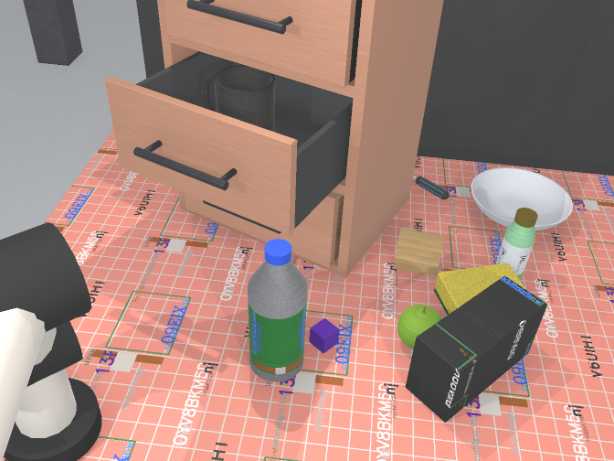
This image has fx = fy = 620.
[request] How much distance separates the camera from pixel column 430, row 392? Give it in cm. No need to be exact.
[reply] Pixel column 430, row 392 sits about 73 centimeters away.
[request] How far would I have to move to get from the bottle at column 277, row 315 to the cube at column 323, row 336 in a straight line? Give it in cm. No need to be exact.
[reply] 12 centimeters or so.
[request] Depth to the cube at column 323, row 336, please. Give it in cm. No need to be exact.
[reply] The depth is 80 centimeters.
[request] Tell me the distance from the camera to the bottle at column 277, row 315. Give it in cm. No need to be exact.
[reply] 70 centimeters.
[request] how far away is the screwdriver at column 431, row 187 from the camera in this shot
Give it in cm. No need to be exact.
[reply] About 109 centimeters from the camera.
[request] So how far away from us is pixel column 313, row 366 in this picture? Give it in cm. No need to be exact.
[reply] I'd estimate 79 centimeters.
